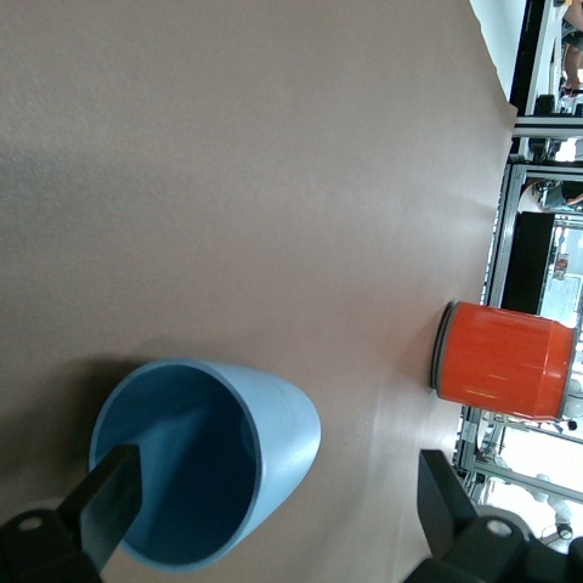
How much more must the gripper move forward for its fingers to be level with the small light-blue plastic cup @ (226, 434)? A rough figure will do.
4 in
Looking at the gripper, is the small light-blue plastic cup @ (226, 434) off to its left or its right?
Left
